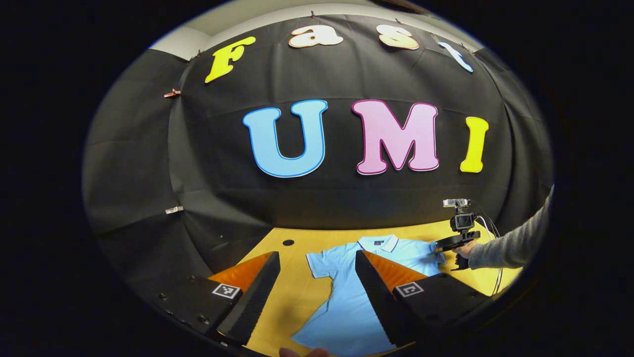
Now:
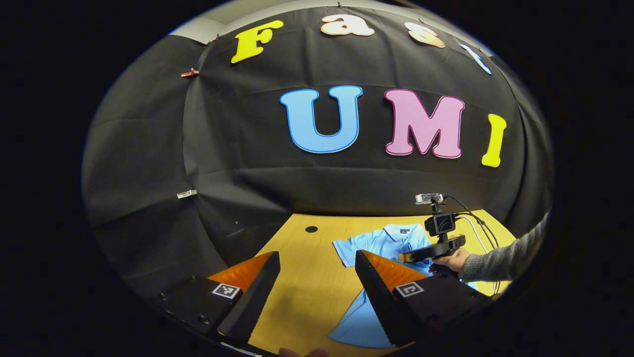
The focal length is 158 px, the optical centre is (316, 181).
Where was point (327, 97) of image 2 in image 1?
[289, 115]
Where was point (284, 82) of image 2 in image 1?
[249, 100]
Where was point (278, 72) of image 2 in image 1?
[244, 91]
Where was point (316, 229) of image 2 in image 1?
[292, 242]
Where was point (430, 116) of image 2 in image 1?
[402, 127]
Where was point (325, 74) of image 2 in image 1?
[289, 90]
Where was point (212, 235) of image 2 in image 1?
[199, 247]
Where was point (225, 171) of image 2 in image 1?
[207, 189]
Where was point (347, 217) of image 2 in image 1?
[324, 230]
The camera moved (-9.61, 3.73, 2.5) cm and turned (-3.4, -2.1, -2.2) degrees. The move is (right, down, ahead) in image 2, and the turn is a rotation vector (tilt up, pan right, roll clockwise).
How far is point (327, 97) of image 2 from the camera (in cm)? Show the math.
Same point in image 1: (289, 115)
Lens distortion: too large to triangulate
Depth by eye ~ 50.0 cm
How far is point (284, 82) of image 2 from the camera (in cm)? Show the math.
Same point in image 1: (249, 100)
Lens distortion: too large to triangulate
Depth by eye ~ 49.2 cm
